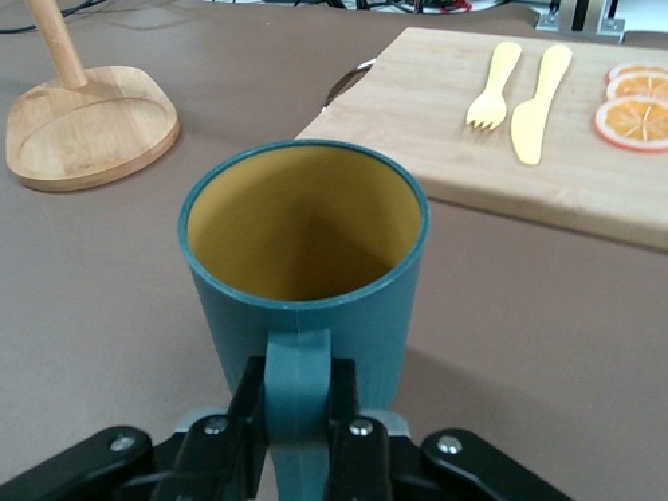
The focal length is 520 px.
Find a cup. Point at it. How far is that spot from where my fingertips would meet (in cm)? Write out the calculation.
Where the fingertips would meet: at (300, 409), depth: about 16.4 cm
Cup: at (303, 233), depth: about 21.4 cm
Ahead = object depth - fingertip depth = 21.4 - 16.4 = 5.0 cm
Right of the fingertips: about -0.2 cm
Down from the fingertips: about -5.4 cm
Distance = sqrt(ahead^2 + right^2 + down^2) = sqrt(5.0^2 + (-0.2)^2 + (-5.4)^2) = 7.4 cm
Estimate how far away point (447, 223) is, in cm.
31.5
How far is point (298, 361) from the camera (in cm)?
13.7
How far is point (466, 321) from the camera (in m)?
0.257
